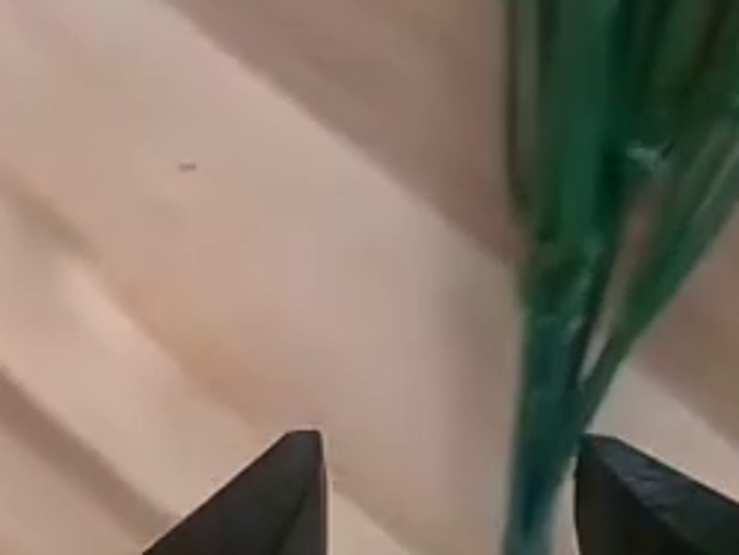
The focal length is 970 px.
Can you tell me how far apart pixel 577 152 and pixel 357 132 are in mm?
33

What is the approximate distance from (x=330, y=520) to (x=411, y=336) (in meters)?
0.04

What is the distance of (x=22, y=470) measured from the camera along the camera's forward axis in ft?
0.66

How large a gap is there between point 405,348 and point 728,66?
0.06 meters

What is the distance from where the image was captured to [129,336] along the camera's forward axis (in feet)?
0.54

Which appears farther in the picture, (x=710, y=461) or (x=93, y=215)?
(x=93, y=215)

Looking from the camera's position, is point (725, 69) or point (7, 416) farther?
point (7, 416)

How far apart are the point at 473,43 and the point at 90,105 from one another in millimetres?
64

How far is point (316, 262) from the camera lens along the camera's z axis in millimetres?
137

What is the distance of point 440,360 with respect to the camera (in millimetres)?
133

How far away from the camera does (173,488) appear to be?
0.18 meters

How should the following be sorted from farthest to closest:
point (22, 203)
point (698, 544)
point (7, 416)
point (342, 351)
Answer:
point (7, 416)
point (22, 203)
point (342, 351)
point (698, 544)

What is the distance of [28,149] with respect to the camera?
0.514 ft

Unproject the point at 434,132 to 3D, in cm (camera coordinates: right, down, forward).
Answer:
(0.8, -1.8, 11.8)

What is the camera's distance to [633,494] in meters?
0.09

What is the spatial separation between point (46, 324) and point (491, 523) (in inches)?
3.47

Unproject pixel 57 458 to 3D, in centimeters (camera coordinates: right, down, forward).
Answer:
(-6.3, 3.6, 19.2)

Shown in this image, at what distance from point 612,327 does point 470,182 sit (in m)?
0.03

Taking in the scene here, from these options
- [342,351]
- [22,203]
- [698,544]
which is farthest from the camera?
[22,203]

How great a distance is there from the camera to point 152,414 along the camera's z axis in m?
0.17

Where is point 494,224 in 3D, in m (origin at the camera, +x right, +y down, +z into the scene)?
(0.015, -0.007, 0.120)

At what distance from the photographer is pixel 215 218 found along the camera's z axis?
143 millimetres

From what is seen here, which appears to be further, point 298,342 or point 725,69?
point 298,342
